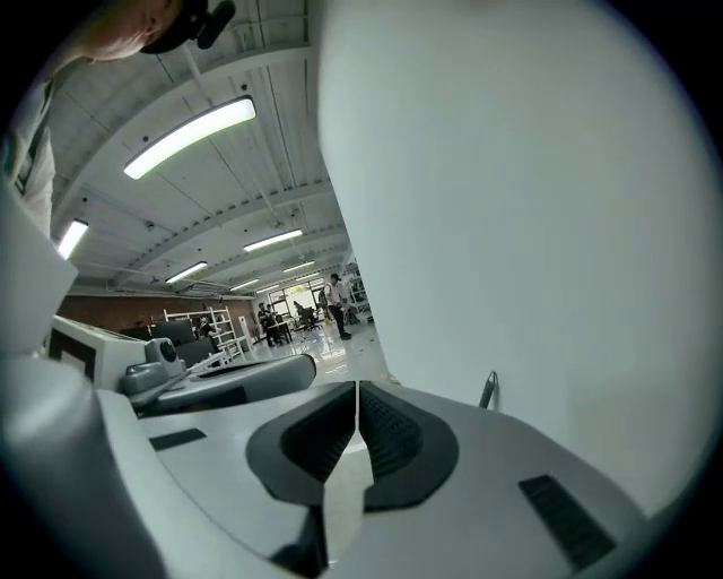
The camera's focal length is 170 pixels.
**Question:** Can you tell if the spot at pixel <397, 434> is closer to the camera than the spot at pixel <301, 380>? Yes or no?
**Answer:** yes

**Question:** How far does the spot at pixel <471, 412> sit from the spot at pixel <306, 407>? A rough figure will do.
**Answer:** Somewhere around 8 cm.

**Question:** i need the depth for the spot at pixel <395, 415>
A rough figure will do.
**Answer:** It's roughly 7 cm from the lens.

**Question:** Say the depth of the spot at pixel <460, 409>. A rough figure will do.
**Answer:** It's roughly 6 cm from the lens.

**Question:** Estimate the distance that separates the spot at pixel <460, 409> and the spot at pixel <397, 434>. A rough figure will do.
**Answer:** 3 cm

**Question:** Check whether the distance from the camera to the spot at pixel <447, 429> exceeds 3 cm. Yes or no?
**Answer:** yes

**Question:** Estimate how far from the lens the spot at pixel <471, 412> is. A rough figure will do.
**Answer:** I'd say 6 cm.

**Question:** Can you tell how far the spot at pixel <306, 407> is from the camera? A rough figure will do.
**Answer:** 7 cm from the camera.

